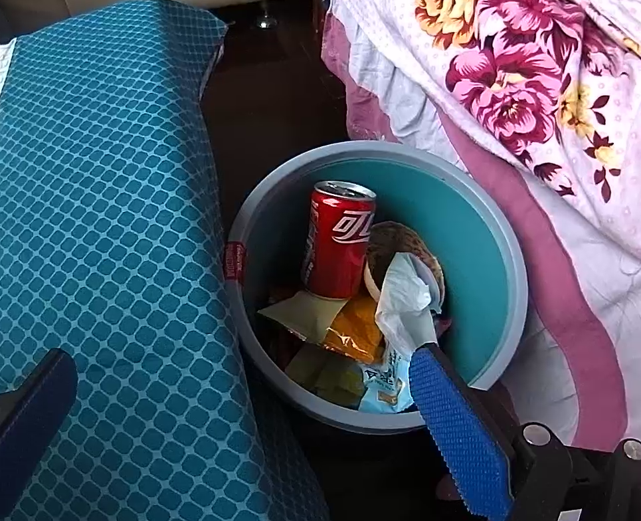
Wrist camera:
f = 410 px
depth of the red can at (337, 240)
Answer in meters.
Approximately 0.338 meters.

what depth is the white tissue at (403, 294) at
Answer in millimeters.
The depth is 349 millimeters.

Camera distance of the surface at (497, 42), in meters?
Looks like 0.301 meters.

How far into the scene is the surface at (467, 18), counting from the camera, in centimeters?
Estimated at 32.9 centimeters.

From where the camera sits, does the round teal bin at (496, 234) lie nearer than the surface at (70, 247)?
No.

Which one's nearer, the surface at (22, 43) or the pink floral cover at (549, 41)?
The pink floral cover at (549, 41) is in front.

